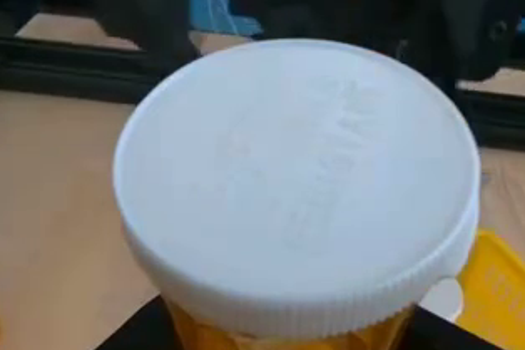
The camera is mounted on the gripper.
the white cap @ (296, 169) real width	4.3 centimetres
